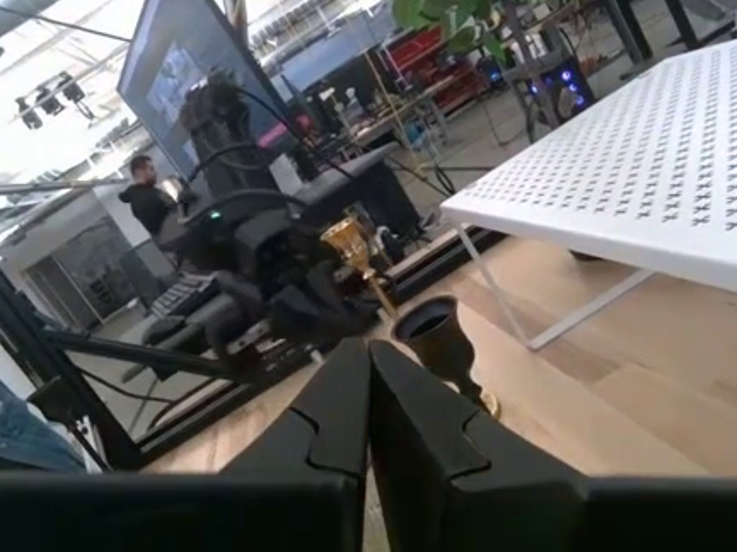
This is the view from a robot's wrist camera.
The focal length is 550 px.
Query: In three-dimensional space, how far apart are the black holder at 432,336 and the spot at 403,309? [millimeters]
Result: 535 millimeters.
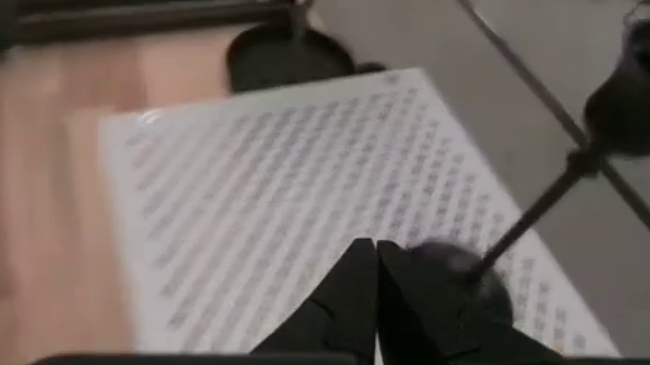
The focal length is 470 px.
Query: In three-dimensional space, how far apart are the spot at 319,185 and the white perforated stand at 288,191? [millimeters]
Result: 19 millimeters.
